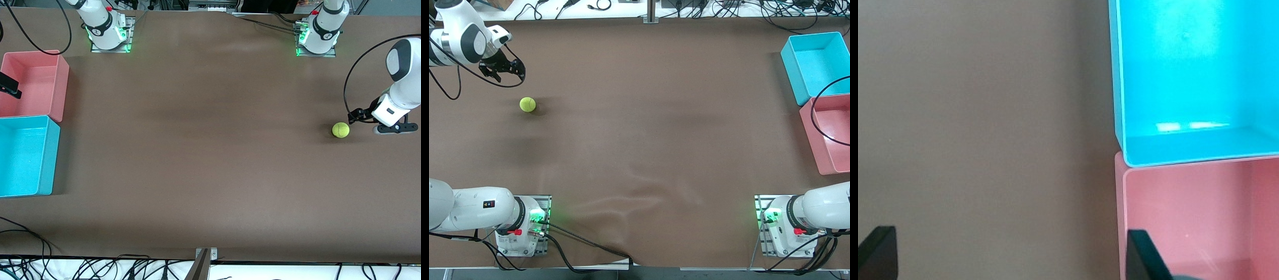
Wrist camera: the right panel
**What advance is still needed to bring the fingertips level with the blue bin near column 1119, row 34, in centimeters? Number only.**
33.3

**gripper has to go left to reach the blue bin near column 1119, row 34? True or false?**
False

